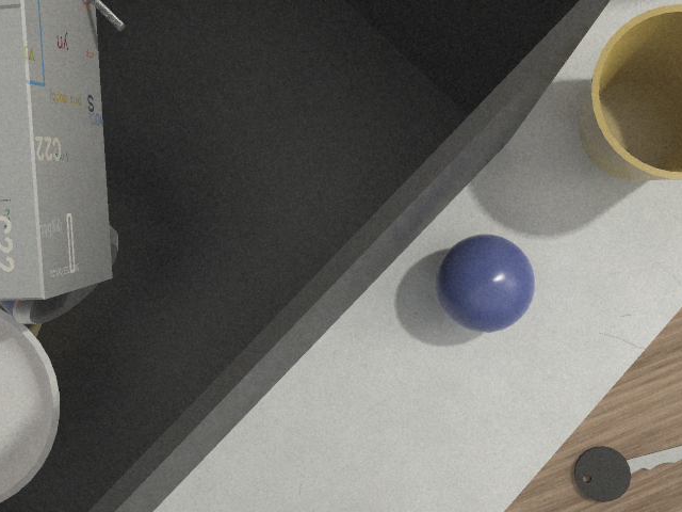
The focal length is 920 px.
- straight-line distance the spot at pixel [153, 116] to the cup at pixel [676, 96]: 25.8 centimetres
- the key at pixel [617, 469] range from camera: 44.8 centimetres
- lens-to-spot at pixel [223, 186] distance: 46.5 centimetres
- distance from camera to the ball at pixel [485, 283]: 41.3 centimetres
